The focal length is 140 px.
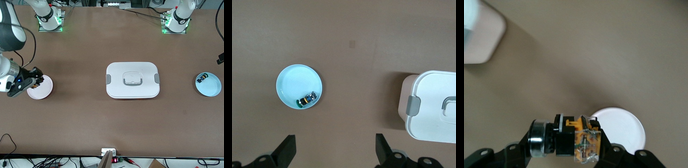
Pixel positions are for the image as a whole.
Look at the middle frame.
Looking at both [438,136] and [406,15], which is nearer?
[438,136]

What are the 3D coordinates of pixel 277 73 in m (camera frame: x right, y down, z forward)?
(-0.278, -0.052, 0.554)

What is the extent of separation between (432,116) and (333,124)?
1.226 ft

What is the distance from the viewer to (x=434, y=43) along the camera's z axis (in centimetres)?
55.0

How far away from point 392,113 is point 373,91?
131mm

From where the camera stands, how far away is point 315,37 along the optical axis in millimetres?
535

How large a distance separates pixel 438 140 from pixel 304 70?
543 mm

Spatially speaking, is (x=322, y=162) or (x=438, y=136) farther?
(x=322, y=162)

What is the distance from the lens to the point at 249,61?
0.544 meters

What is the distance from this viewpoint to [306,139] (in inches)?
23.78

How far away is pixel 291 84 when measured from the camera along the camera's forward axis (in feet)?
1.842

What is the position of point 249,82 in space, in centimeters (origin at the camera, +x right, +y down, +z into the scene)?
(-39.5, -1.3, 55.8)

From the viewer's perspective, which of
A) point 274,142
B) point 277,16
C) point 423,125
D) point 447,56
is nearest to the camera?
point 423,125

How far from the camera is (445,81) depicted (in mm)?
413

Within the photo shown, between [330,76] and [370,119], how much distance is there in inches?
10.02

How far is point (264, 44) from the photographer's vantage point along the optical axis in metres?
0.535

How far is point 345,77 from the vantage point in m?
0.564
